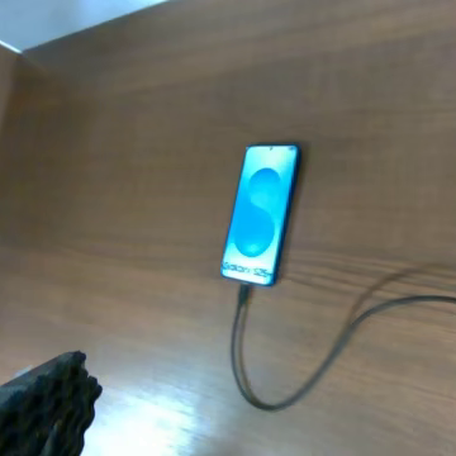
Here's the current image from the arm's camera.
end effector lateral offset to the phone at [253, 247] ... left: 4.0 centimeters
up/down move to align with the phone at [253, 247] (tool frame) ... down: 14.0 centimeters
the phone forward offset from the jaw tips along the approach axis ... 33.6 centimeters
